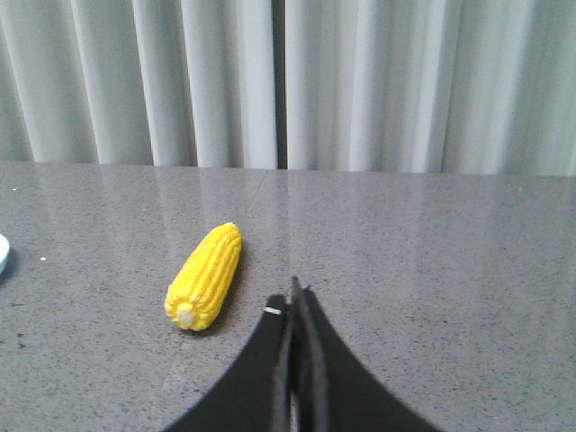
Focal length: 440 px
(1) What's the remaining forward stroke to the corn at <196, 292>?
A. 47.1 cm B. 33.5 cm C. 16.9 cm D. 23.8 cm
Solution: D
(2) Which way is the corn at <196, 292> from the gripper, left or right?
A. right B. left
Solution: B
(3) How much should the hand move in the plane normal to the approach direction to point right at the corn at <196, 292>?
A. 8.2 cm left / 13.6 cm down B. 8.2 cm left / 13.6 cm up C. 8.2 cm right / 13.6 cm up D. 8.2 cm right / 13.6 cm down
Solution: A
